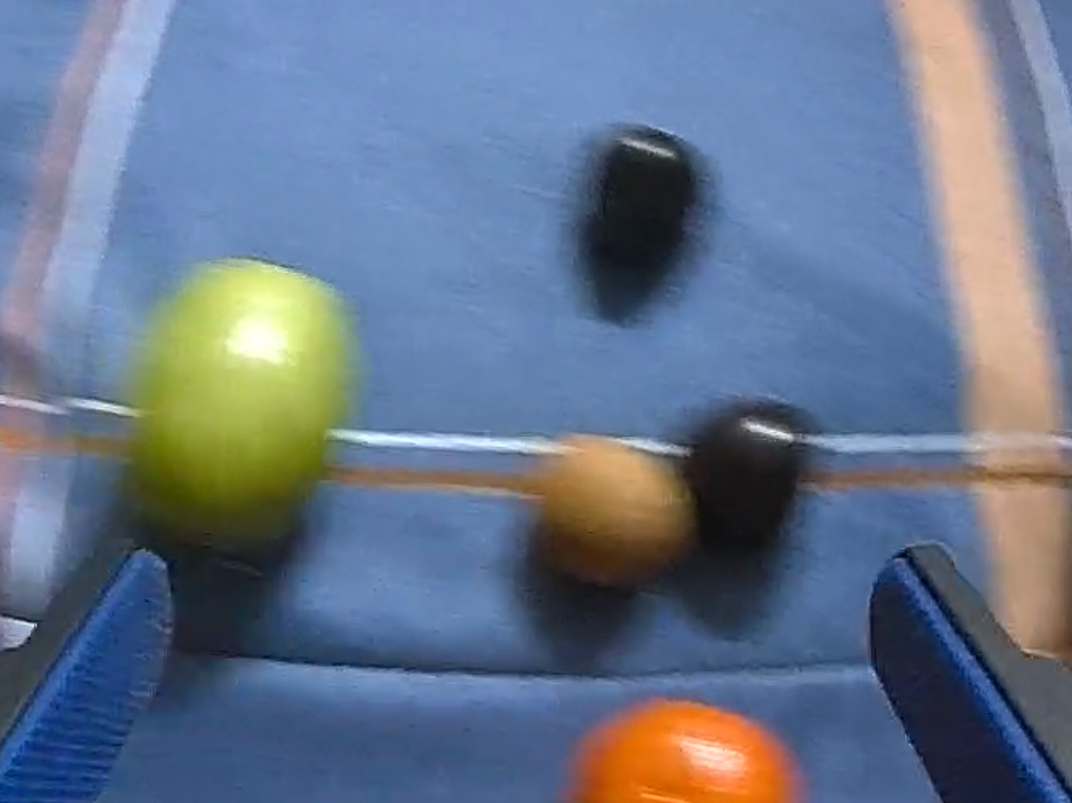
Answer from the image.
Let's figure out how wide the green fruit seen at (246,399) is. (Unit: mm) 36 millimeters
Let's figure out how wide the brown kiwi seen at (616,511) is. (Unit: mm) 27 millimeters
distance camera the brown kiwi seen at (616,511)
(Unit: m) 0.164 meters
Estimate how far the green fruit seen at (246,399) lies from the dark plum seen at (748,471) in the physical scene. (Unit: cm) 8.7 centimeters
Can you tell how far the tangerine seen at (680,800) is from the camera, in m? 0.136 meters
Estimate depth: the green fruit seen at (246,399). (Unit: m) 0.153 meters
